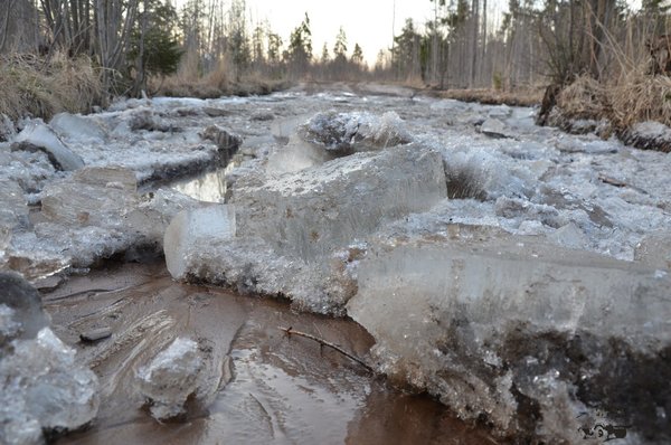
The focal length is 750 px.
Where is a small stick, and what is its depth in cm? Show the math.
Position in the image: (328, 344)
Edges: (277, 327), (374, 371)
Span in the image = sqrt((374 - 277)^2 + (371 - 327)^2) = 107 px
Actual span ≈ 15.7 cm
Distance = focal length * actual span / span in the image = 750 * 15.7 / 107 = 110.0 cm
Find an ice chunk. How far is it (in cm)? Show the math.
Position in the image: (341, 200)
Edges: (238, 227), (444, 171)
Span in the image = sqrt((444 - 238)^2 + (227 - 171)^2) = 213 px
Actual span ≈ 37.4 cm
Distance = focal length * actual span / span in the image = 750 * 37.4 / 213 = 131.7 cm
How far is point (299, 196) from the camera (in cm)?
128.2
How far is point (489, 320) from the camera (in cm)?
93.7
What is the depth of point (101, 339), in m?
1.073
